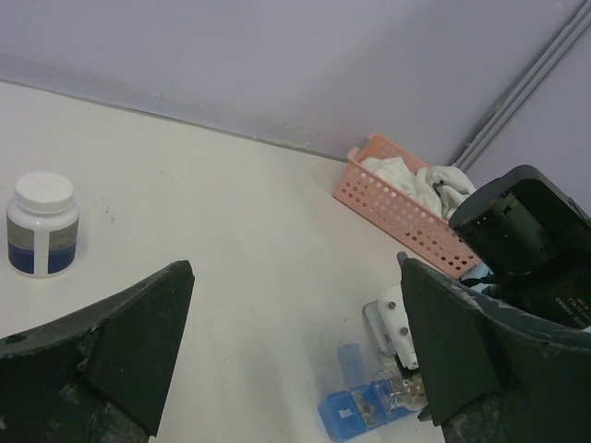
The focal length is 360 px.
| the spot at (402, 137) minus the spot at (82, 271) depth (centimetres) | 52.0 |
| the spot at (267, 160) minus the spot at (42, 306) depth (centimetres) | 34.8 |
| the spot at (187, 35) minus the spot at (473, 353) depth (centimetres) | 47.1 |
| d(the spot at (407, 265), the spot at (82, 271)) (centimetres) | 32.2 |
| the spot at (407, 265) depth (centimetres) | 14.0 |
